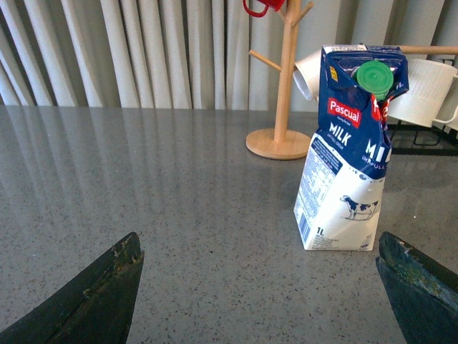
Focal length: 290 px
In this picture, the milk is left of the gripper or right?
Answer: right
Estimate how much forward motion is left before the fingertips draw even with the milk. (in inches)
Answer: 6.0
